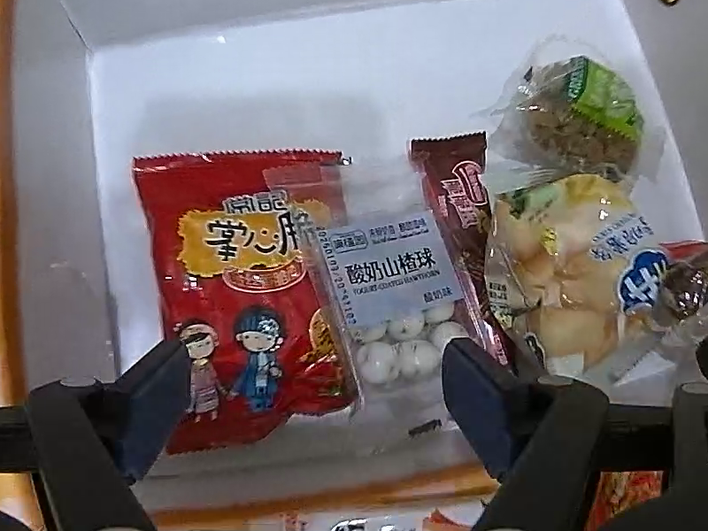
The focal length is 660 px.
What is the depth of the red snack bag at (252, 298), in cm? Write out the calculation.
Actual size ≈ 11.7 cm
Edge pixels: (234, 153), (269, 433)
Size in the image = √((269 − 234)² + (433 − 153)²) = 282 px
Depth = focal length × actual size / size in the image = 660 × 11.7 / 282 = 27.4 cm
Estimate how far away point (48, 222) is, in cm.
21.8
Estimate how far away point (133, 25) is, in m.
0.301
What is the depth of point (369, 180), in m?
0.276
